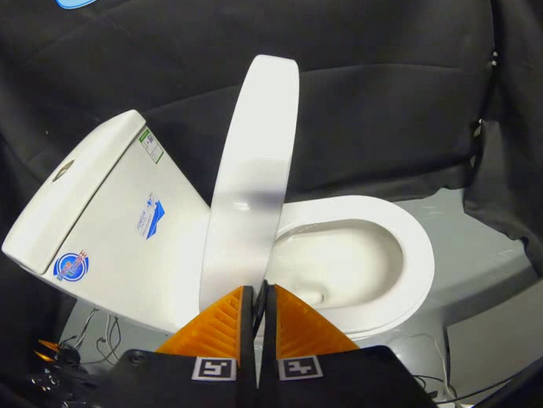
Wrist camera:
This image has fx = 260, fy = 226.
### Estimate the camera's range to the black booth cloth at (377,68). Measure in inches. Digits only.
23.4

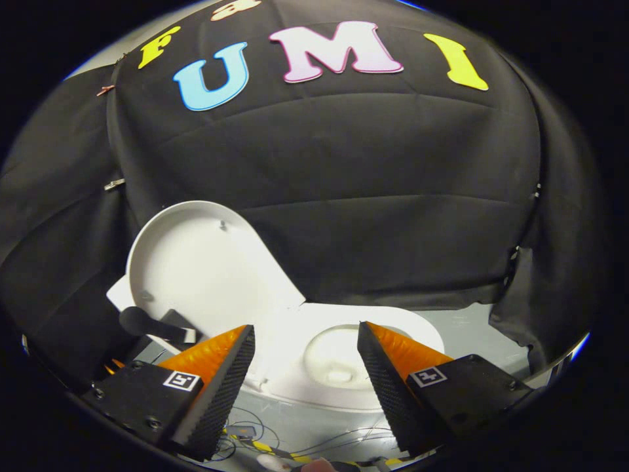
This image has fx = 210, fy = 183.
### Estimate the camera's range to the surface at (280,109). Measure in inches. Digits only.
22.0

